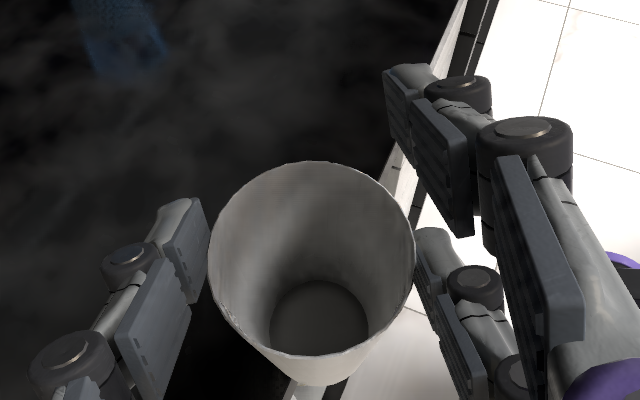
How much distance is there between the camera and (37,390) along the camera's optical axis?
0.310 ft

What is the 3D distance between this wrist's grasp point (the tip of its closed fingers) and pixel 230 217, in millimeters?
35

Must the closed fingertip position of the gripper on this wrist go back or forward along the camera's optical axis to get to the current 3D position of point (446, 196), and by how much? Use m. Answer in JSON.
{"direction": "back", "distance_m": 0.053}

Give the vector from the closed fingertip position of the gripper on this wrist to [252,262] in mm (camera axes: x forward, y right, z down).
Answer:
(49, -21, 14)

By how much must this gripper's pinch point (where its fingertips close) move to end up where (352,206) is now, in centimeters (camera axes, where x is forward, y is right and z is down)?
(4.0, 1.7, -0.7)

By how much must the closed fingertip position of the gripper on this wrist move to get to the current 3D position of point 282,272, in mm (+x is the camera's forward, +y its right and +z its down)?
(73, -11, 22)

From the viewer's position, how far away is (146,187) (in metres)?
0.30

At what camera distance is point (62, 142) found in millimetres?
322

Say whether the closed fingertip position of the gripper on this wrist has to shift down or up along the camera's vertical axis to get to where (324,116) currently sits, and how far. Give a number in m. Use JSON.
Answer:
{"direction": "up", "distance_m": 0.064}

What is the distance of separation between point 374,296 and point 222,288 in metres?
0.07

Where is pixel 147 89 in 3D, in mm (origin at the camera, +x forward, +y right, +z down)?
(343, -116, -74)

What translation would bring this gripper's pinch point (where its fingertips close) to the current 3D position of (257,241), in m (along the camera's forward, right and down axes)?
(0.046, -0.019, 0.006)

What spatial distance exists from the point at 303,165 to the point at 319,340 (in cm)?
8.6

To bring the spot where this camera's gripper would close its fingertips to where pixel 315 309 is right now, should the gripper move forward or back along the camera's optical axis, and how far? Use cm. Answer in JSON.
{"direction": "forward", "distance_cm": 8.2}

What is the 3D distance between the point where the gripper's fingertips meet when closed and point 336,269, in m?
0.08

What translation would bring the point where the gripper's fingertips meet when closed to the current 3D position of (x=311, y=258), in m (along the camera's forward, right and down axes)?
(0.075, 0.001, 0.016)

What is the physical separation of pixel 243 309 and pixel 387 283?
5.4 cm

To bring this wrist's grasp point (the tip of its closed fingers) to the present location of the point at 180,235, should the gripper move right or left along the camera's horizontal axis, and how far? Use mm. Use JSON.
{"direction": "left", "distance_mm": 33}

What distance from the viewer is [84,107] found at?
33.6 centimetres

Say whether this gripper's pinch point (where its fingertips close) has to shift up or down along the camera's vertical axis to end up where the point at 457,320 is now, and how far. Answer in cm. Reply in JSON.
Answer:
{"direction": "down", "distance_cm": 2.0}
